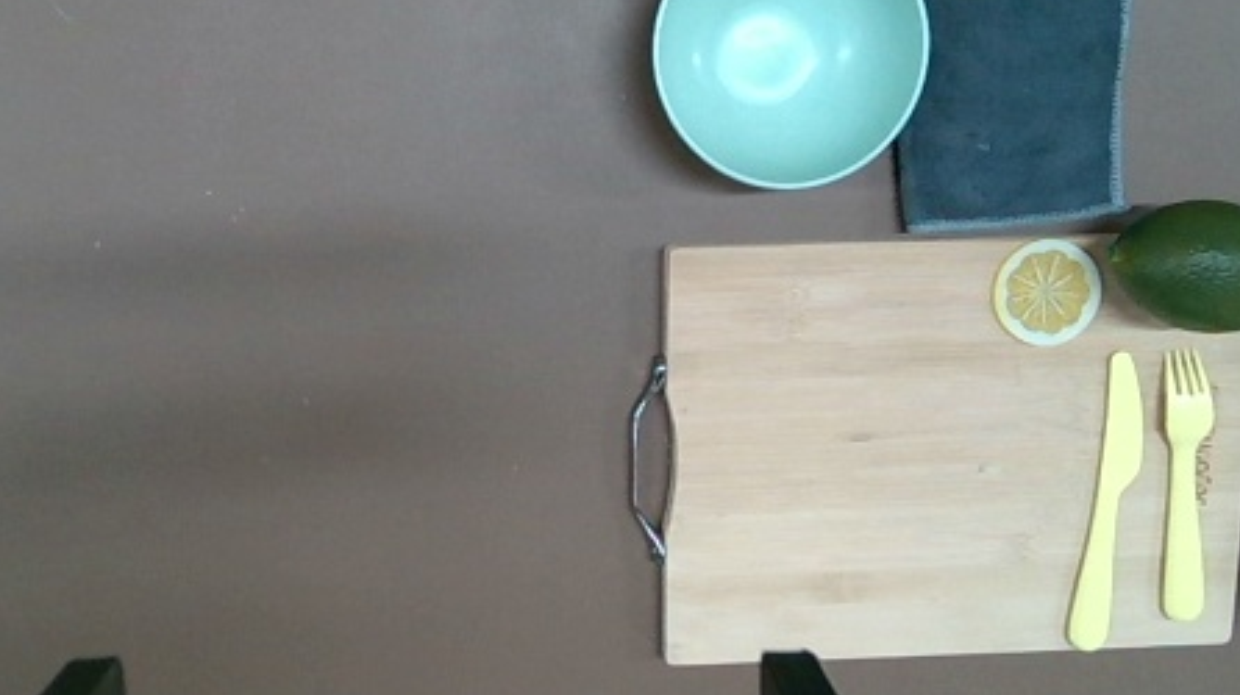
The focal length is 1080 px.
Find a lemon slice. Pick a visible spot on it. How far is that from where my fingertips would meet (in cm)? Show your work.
Where the fingertips would meet: at (446, 671), depth: about 16.4 cm
Lemon slice: at (1046, 287), depth: about 57.1 cm
Ahead = object depth - fingertip depth = 57.1 - 16.4 = 40.7 cm
Right of the fingertips: about 29.3 cm
Down from the fingertips: about -5.5 cm
Straight-line distance = sqrt(ahead^2 + right^2 + down^2) = sqrt(40.7^2 + 29.3^2 + (-5.5)^2) = 50.5 cm
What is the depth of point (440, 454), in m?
0.587
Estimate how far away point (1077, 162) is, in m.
0.572
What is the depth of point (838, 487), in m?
0.587
